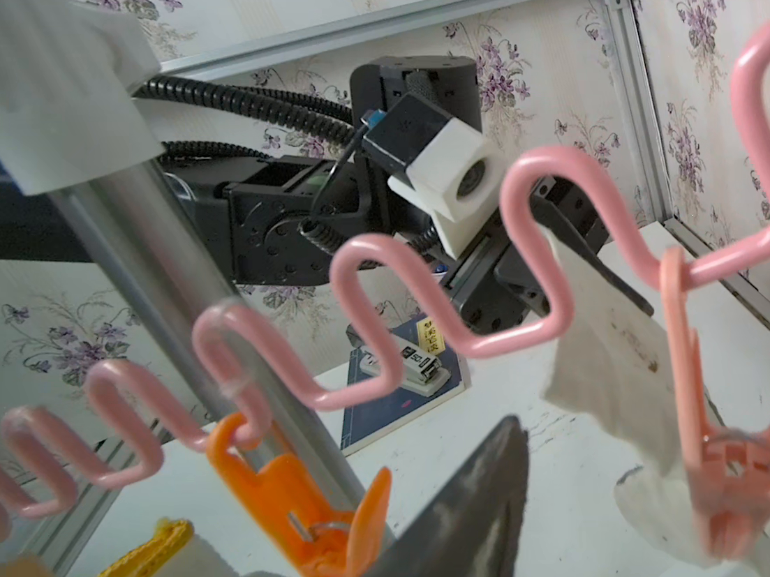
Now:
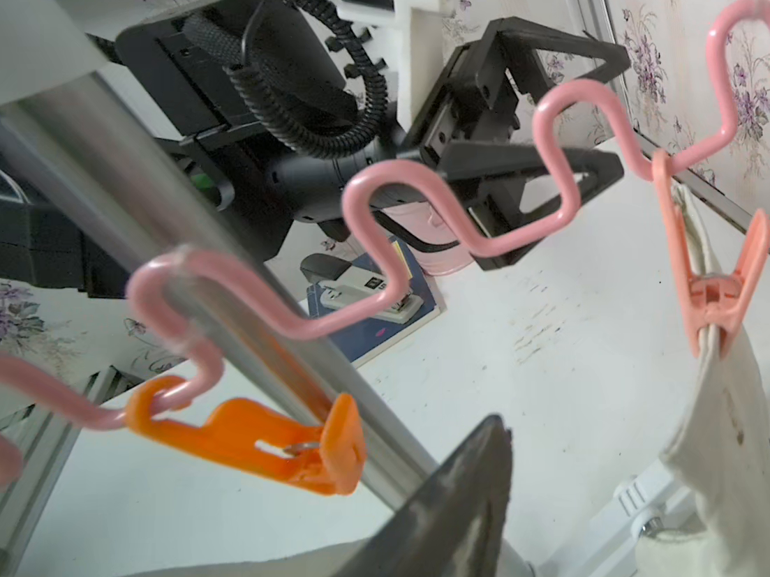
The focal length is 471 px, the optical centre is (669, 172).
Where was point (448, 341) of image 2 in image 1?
[466, 419]
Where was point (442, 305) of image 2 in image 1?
[467, 381]
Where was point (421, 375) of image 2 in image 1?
[436, 454]
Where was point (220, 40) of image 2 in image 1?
moved
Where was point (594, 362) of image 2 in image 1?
[604, 460]
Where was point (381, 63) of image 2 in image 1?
moved
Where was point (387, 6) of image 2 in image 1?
moved
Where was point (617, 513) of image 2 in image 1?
out of view
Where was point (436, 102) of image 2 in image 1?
moved
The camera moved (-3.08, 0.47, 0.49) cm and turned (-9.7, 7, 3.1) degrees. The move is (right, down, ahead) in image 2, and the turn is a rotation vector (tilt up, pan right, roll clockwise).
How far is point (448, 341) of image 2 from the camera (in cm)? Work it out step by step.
Same point in image 1: (466, 419)
Lens distortion: small, but non-square pixels can throw off triangulation
Depth by eye ≈ 51.4 cm
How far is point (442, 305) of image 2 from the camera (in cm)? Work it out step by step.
Same point in image 1: (467, 381)
Lens distortion: small, but non-square pixels can throw off triangulation
Depth by eye ≈ 55.9 cm
